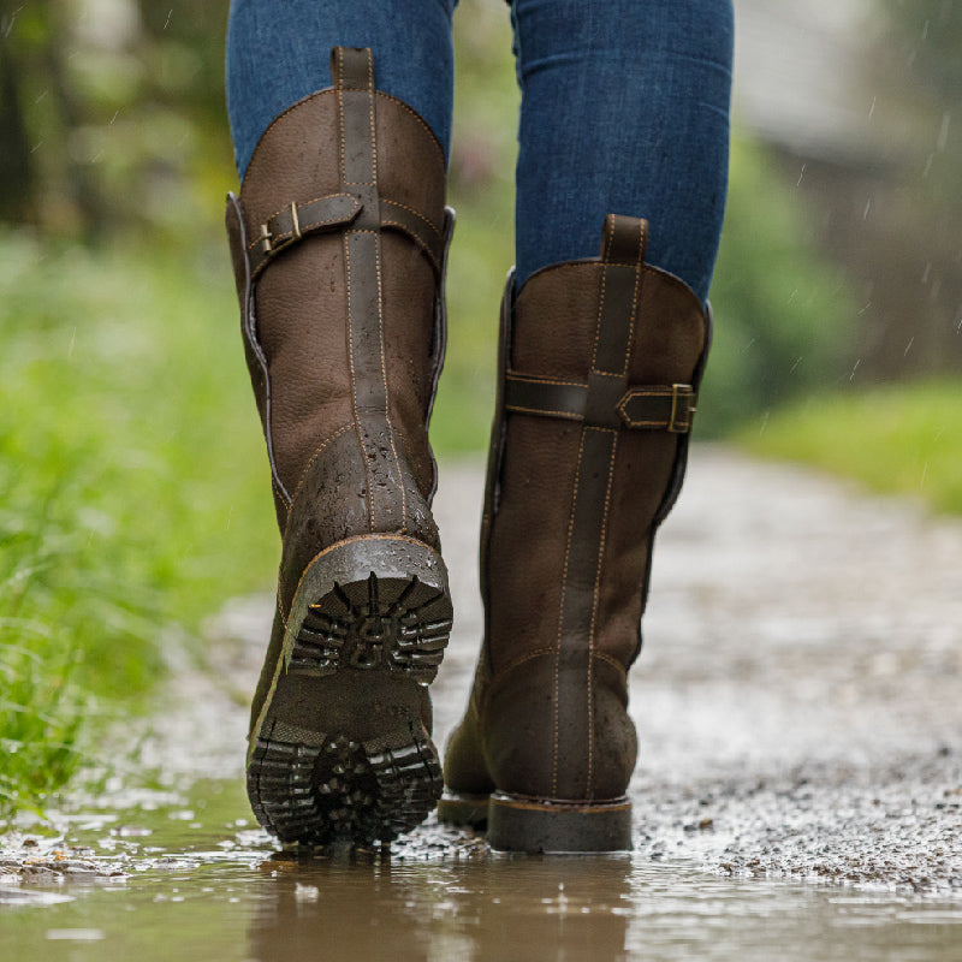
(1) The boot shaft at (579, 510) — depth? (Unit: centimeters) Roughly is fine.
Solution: Around 122cm.
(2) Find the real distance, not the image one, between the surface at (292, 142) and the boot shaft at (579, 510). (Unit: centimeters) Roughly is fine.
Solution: ~25cm
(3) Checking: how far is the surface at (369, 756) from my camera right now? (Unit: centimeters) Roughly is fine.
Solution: The surface at (369, 756) sits about 111cm away.
